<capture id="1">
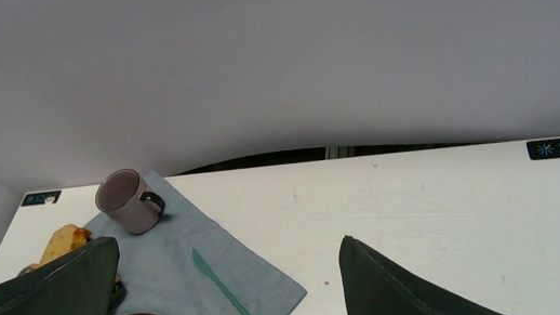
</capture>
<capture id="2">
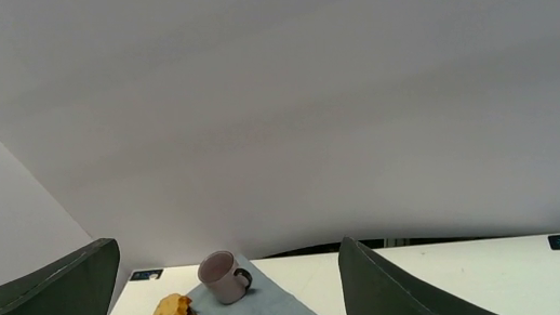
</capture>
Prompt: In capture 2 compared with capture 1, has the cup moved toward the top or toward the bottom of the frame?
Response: toward the bottom

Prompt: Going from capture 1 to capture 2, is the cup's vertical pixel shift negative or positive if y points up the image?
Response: negative

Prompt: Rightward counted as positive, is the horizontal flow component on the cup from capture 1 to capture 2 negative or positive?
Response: positive

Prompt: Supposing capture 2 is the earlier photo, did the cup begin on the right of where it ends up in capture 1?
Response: yes

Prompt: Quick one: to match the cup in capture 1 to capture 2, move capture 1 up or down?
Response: down

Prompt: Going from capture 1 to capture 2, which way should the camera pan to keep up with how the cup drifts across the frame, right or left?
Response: right

